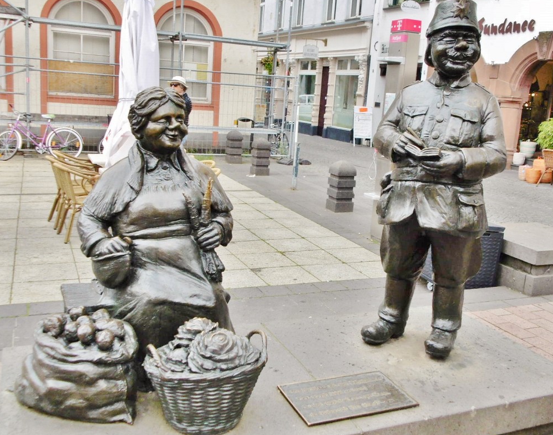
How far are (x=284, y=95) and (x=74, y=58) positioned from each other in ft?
17.5

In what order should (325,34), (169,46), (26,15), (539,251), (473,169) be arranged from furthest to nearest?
1. (325,34)
2. (169,46)
3. (26,15)
4. (539,251)
5. (473,169)

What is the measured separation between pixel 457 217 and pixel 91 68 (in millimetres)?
12745

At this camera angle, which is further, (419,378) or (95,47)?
(95,47)

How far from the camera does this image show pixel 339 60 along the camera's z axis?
24883mm

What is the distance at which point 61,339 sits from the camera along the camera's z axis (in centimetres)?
263

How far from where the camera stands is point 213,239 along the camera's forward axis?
2.88 m

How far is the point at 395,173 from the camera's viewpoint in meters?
3.50

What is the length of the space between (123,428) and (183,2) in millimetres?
13178

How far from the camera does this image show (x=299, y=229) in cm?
780

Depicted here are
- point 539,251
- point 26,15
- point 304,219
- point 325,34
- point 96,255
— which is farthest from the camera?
point 325,34

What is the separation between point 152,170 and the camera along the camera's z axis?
2904mm

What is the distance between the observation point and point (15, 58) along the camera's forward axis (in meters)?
13.3

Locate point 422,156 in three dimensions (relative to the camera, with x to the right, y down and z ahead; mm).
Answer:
(797, -331, 3205)

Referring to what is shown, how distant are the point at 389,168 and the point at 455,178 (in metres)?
4.02

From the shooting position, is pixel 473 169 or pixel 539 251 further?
pixel 539 251

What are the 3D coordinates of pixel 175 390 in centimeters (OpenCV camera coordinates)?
(-43, 73, 248)

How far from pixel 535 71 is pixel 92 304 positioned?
16.2 m

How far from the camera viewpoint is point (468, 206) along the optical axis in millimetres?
3300

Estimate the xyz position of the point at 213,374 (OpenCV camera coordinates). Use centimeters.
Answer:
(-26, 66, 245)

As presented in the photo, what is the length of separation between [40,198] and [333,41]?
19017mm

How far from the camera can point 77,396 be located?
8.36 feet
